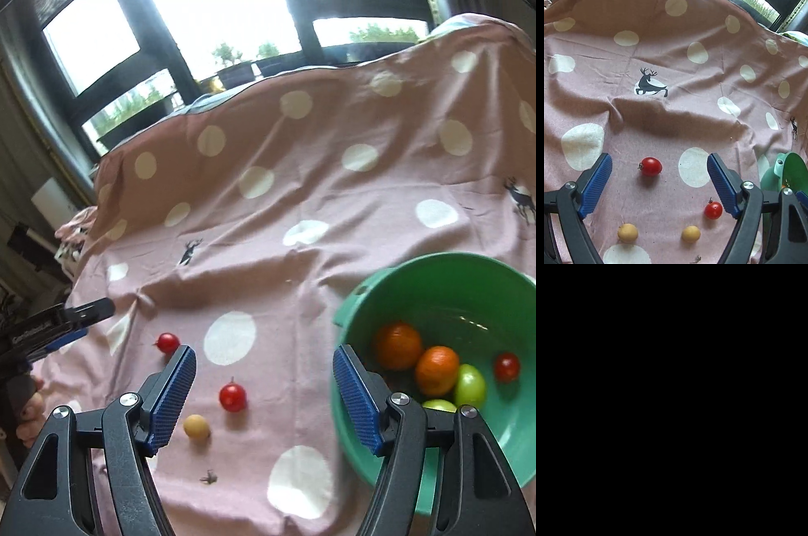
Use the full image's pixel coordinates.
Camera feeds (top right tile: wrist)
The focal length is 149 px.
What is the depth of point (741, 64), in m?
0.421
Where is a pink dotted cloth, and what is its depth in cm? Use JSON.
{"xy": [661, 103], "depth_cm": 23.7}
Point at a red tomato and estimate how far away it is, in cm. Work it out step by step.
Pixel: (651, 166)
Edges: (641, 173), (658, 160)
Span in pixels = √((658 - 641)² + (173 - 160)²) = 21 px
Real span ≈ 2.9 cm
Distance from the camera = focal length · real span / span in pixels = 149 · 2.9 / 21 = 20.6 cm
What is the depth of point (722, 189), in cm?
8.3
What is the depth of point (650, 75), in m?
0.309
